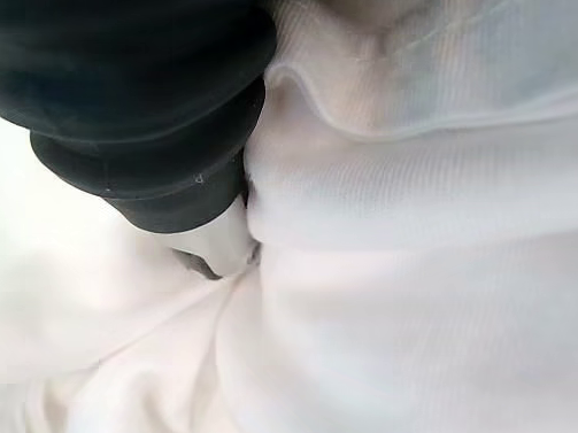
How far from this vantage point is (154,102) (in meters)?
0.059

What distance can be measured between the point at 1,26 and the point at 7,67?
12 mm

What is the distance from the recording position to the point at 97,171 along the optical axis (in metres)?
0.066

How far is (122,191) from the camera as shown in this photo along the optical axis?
64 millimetres

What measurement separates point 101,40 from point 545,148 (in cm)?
7.9

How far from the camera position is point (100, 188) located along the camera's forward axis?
0.065 meters

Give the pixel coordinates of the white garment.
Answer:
[470,246]

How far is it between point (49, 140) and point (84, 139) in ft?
0.037

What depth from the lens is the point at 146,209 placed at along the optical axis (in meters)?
0.067

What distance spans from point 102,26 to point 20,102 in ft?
0.073

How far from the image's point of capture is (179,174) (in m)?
0.062

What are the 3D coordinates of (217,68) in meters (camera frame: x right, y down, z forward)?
(-0.012, -0.025, 0.063)

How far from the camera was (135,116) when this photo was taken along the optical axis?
6.0cm

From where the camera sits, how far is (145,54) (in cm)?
5.6

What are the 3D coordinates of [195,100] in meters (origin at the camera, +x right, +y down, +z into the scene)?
(-0.016, -0.020, 0.062)
